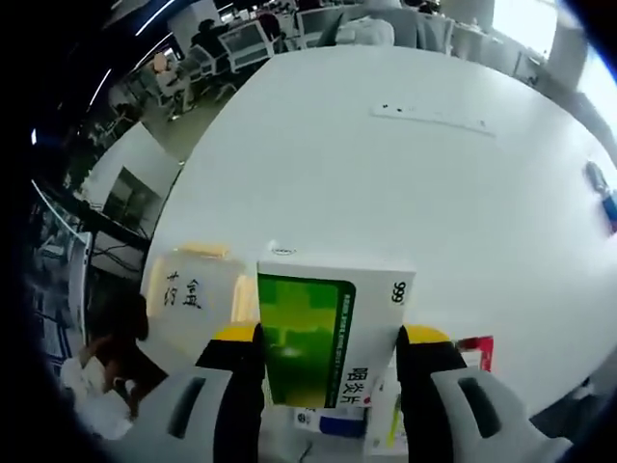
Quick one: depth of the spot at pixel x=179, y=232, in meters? Its depth is about 0.316 meters.
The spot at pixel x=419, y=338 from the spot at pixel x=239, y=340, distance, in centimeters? Looks like 8.5 centimeters.
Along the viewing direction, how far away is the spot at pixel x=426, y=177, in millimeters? Close to 283 millimeters.
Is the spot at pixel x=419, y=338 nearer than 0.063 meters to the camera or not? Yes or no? no
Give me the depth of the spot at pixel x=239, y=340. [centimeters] Somewhere near 8.0 centimeters.
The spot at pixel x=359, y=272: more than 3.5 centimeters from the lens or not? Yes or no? yes
